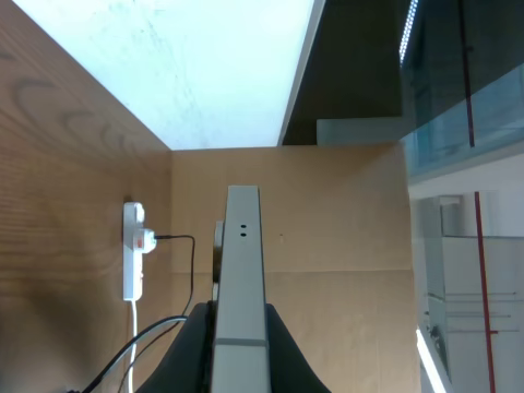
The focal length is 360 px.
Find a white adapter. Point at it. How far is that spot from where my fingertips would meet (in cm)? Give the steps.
Where the fingertips would meet: pixel (235, 322), depth ≈ 9.5 cm
White adapter: pixel (140, 236), depth ≈ 73.7 cm
Forward = object depth − fingertip depth = 73.7 − 9.5 = 64.2 cm
Right of the fingertips ≈ -20.4 cm
Down from the fingertips ≈ 4.8 cm
Distance = √(forward² + right² + down²) = √(64.2² + (-20.4)² + 4.8²) = 67.5 cm
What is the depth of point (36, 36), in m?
0.457
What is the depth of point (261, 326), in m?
0.075
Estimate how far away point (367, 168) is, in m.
1.147
